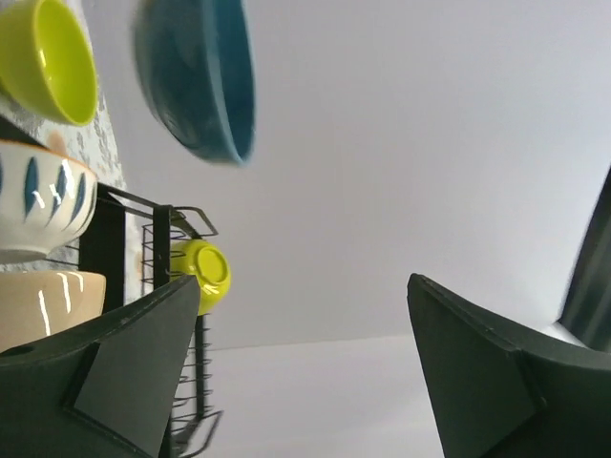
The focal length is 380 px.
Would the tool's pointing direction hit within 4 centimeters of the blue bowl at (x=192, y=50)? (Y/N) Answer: N.
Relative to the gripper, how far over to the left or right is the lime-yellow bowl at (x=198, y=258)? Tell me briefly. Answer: 14.6 centimeters to the left, roughly.
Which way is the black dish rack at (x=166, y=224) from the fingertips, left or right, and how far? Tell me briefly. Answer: 14.7 centimeters to the left, approximately.
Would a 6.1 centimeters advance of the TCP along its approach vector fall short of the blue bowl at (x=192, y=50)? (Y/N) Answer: Y.
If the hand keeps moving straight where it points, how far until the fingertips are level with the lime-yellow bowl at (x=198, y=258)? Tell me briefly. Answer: 21.9 centimeters in the pointing direction.
